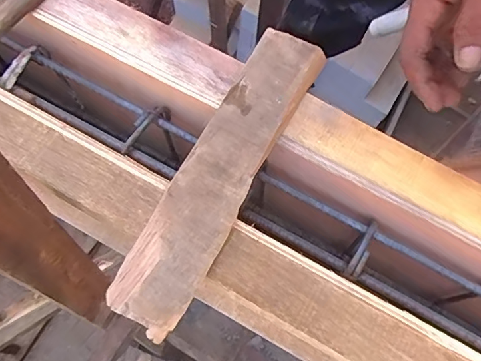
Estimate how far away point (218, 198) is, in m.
0.47
